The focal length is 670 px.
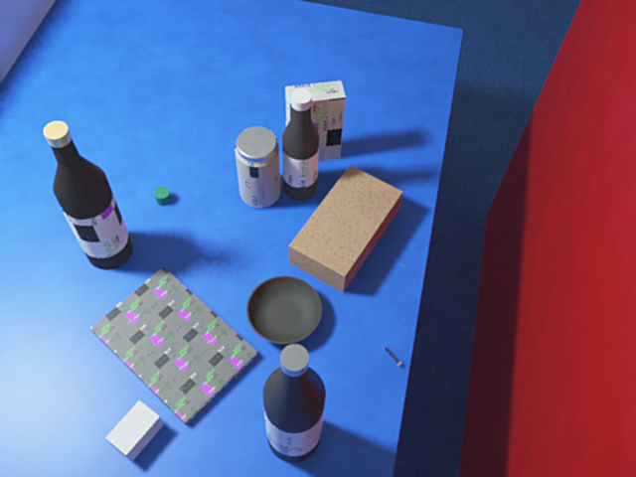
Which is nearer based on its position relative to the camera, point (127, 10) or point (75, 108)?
point (75, 108)

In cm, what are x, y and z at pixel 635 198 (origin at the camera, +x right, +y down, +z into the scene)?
(38.9, -4.9, 81.6)

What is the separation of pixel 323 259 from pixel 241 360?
0.199m

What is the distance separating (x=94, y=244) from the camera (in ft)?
3.353

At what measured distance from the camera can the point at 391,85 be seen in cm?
133.0

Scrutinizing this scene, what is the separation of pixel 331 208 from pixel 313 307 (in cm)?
16.9

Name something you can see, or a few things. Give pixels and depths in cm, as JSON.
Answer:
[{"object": "block", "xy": [135, 430], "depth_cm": 91.7}, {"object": "jar", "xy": [258, 166], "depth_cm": 106.0}, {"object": "bottle", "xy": [87, 203], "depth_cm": 93.5}, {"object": "box", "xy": [345, 228], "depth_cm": 108.1}]

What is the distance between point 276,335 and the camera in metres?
1.032

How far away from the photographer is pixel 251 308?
1041 mm

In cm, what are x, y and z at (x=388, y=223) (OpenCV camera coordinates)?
(12.0, -2.6, 113.9)

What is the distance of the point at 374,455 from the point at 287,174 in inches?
18.55

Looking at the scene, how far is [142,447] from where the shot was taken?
0.936 m

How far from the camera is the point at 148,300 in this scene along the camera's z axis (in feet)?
3.432

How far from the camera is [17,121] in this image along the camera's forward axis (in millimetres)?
1250

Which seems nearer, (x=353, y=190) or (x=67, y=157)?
(x=67, y=157)

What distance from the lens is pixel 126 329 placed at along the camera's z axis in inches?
40.13

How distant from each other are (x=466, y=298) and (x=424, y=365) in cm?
23.3

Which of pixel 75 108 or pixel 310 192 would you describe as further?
pixel 75 108
